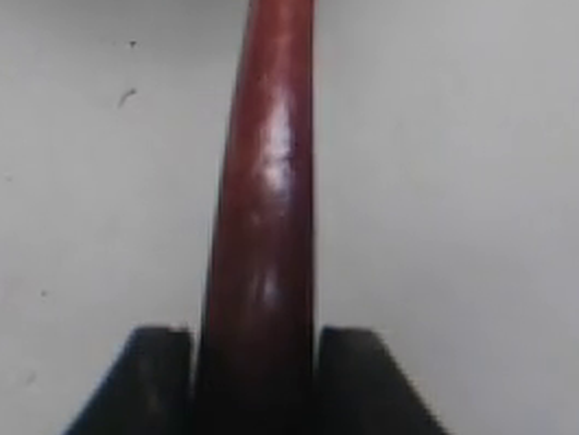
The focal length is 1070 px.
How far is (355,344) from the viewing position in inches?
4.43

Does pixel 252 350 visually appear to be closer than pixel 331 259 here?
Yes

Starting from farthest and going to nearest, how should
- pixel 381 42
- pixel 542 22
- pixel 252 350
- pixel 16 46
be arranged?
pixel 542 22 → pixel 381 42 → pixel 16 46 → pixel 252 350

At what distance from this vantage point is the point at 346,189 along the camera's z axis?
0.943 feet

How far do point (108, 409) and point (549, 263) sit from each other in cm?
27.7

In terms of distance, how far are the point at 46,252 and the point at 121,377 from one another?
5.95 inches

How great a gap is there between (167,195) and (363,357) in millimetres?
155

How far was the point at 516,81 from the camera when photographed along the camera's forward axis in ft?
0.981

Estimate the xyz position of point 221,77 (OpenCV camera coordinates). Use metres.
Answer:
(-0.016, -0.032, 0.247)

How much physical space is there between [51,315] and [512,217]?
14.6 centimetres

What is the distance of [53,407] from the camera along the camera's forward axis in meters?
0.277

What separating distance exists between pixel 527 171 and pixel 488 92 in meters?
0.038

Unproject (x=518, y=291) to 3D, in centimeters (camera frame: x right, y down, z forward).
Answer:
(7.4, 2.4, 35.4)

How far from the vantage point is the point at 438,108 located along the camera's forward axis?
28.8 centimetres

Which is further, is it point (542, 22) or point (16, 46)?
point (542, 22)

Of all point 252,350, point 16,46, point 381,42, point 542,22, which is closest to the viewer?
point 252,350

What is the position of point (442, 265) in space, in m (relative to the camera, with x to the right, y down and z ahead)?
(0.046, 0.014, 0.327)

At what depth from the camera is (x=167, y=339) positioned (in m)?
0.112

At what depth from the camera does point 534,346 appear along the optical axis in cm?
37.6

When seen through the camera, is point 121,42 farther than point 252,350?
Yes

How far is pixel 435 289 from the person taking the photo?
0.331 metres

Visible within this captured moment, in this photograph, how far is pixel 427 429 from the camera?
96mm

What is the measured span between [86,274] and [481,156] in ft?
0.391
